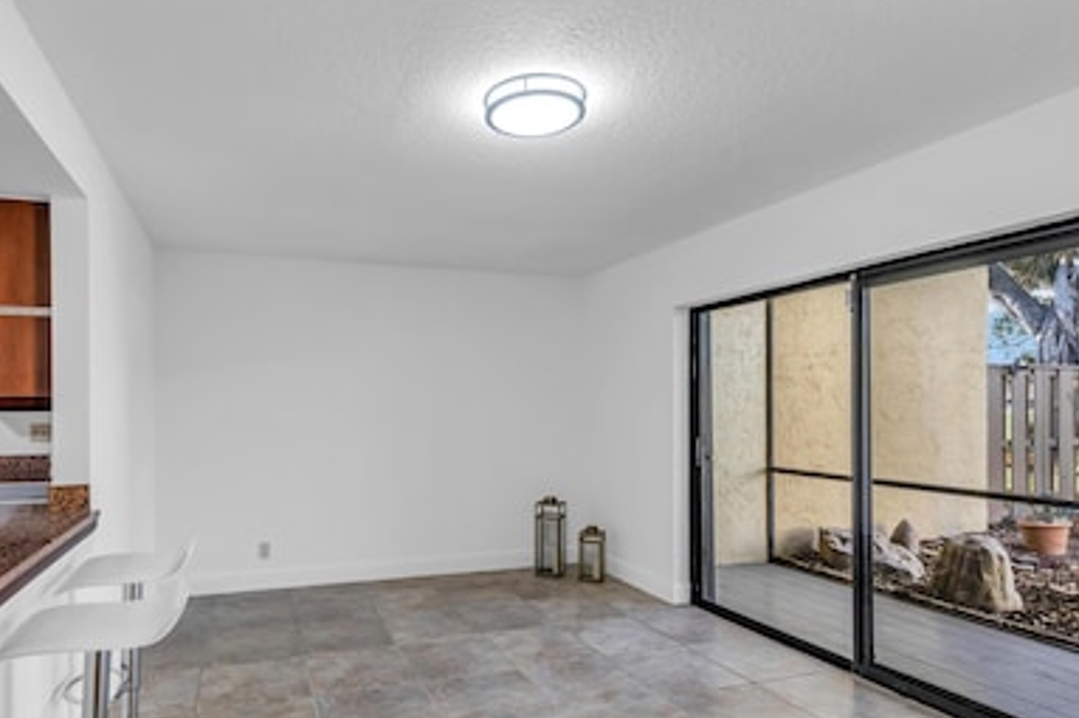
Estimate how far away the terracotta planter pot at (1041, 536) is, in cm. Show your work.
Endpoints: (1019, 532), (1071, 532)
True size ≈ 23.0 cm
Size in pixels = 1071 - 1019 = 52 px
Focal length ≈ 710 px
Depth = focal length × true size / size in pixels = 710 × 23.0 / 52 = 314.0 cm
